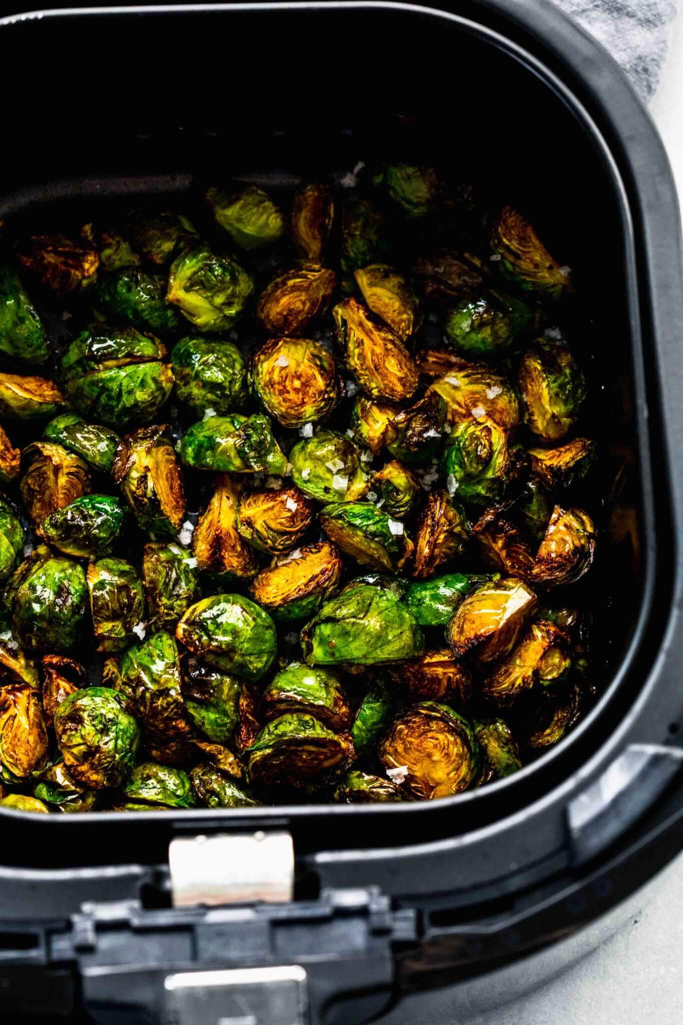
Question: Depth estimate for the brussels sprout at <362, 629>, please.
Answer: Roughly 482 millimeters

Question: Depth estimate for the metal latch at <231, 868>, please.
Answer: Roughly 388 millimeters

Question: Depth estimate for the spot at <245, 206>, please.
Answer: Roughly 517 millimeters

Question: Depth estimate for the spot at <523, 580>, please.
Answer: Roughly 500 millimeters

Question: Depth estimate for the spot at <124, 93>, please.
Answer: Roughly 487 millimeters

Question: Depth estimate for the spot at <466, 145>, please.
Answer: Roughly 499 millimeters

